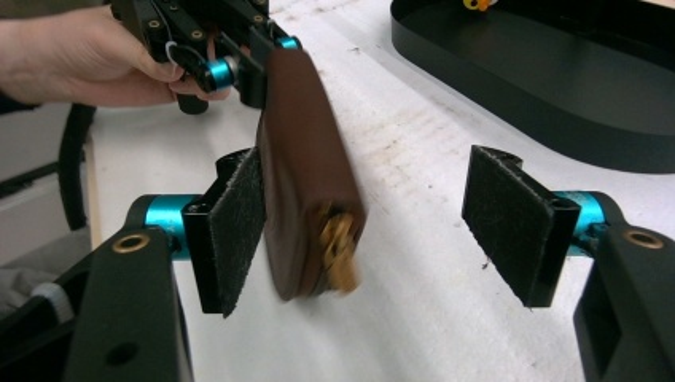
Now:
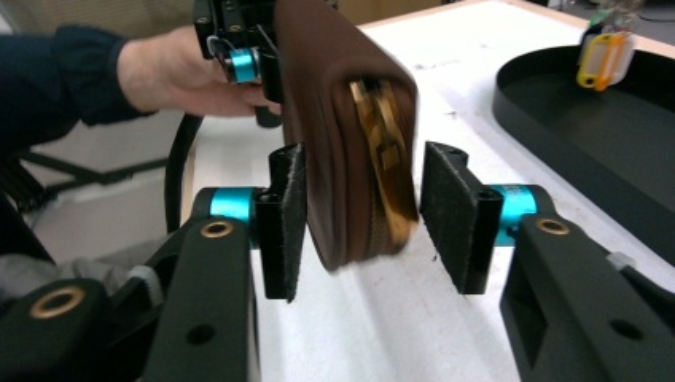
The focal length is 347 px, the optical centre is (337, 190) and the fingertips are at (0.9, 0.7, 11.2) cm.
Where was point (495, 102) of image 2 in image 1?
[394, 33]
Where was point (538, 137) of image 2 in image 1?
[437, 59]
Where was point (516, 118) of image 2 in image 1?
[415, 45]
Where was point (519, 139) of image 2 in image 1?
[418, 63]
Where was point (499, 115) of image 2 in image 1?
[398, 44]
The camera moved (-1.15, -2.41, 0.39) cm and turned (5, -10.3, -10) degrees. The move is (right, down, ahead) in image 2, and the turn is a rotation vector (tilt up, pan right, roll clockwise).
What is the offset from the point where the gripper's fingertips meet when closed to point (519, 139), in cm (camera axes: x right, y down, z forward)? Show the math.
Same point in image 1: (418, 63)
Lens distortion: small
Corrected for the turn = (418, 63) rotated by (-5, 10.3, 10) degrees = (504, 111)
Shift in y = 111 - 139 = -28 px
Pixels from centre = 111 - 190 = -79 px
Depth = (focal length * move down - pixels from centre * move ahead) / shift = (347 * (-2.41) - (-79) * 0.39) / (-28) = (-836.27 - (-30.81)) / (-28) = -805.46 / (-28) = 28.8 cm
Right of the camera ≈ 15.3 cm
Down from the camera ≈ -4.3 cm
From the fingertips = (right, down, depth) - fingertips = (15.3, -4.3, 28.8) - (0.9, 0.7, 11.2) = (14.4, -5.0, 17.6) cm
Between the fingers? no
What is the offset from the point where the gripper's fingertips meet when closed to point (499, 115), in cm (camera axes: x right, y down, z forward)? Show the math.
Same point in image 1: (398, 44)
Lens distortion: small
Corrected for the turn = (398, 44) rotated by (-5, 10.3, 10) degrees = (485, 90)
Shift in y = 90 - 115 = -25 px
Pixels from centre = 90 - 190 = -100 px
Depth = (focal length * move down - pixels from centre * move ahead) / shift = (347 * (-2.41) - (-100) * 0.39) / (-25) = (-836.27 - (-39)) / (-25) = -797.27 / (-25) = 31.9 cm
Right of the camera ≈ 15.0 cm
Down from the camera ≈ -7.0 cm
From the fingertips = (right, down, depth) - fingertips = (15.0, -7.0, 31.9) - (0.9, 0.7, 11.2) = (14.1, -7.7, 20.7) cm
Between the fingers? no
